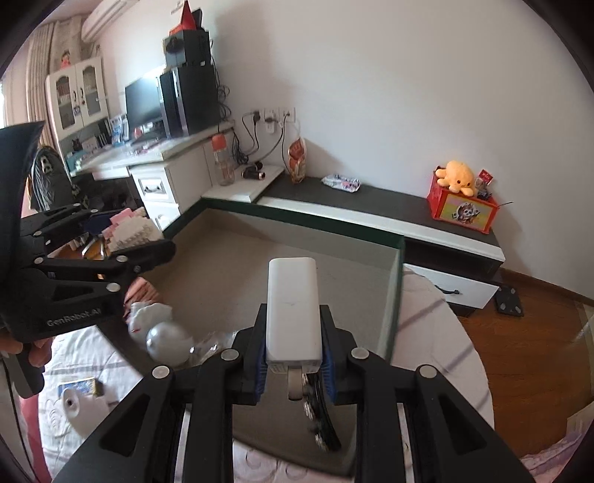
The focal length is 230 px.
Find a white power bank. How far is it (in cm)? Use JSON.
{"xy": [293, 308], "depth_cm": 9.3}
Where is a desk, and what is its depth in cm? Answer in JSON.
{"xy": [163, 163], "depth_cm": 81.2}
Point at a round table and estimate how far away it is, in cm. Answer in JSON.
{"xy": [438, 319], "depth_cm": 21.0}
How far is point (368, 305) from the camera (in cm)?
23.4
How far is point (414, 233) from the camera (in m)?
0.82
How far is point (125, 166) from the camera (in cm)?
86.7
